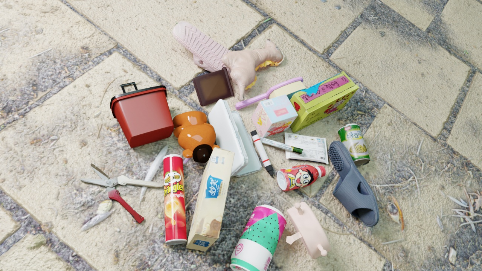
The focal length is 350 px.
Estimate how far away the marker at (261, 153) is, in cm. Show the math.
Opposite edges: (252, 131), (273, 177)
True size parallel to the image plane: about 14.6 cm
Apparent size = sqrt((273 - 252)^2 + (177 - 131)^2) = 51 px
Distance = focal length * true size / apparent size = 350 * 14.6 / 51 = 100.2 cm
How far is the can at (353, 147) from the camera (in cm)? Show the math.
Opposite edges: (347, 124), (361, 165)
True size parallel to the image plane: about 13.3 cm
Apparent size = sqrt((361 - 347)^2 + (165 - 124)^2) = 43 px
Distance = focal length * true size / apparent size = 350 * 13.3 / 43 = 108.3 cm
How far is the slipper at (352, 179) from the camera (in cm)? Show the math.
Opposite edges: (329, 147), (376, 224)
True size parallel to the image plane: about 25.4 cm
Apparent size = sqrt((376 - 329)^2 + (224 - 147)^2) = 90 px
Distance = focal length * true size / apparent size = 350 * 25.4 / 90 = 98.8 cm
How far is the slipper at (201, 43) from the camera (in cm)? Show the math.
Opposite edges: (172, 30), (225, 66)
True size parallel to the image plane: about 19.9 cm
Apparent size = sqrt((225 - 172)^2 + (66 - 30)^2) = 64 px
Distance = focal length * true size / apparent size = 350 * 19.9 / 64 = 108.8 cm
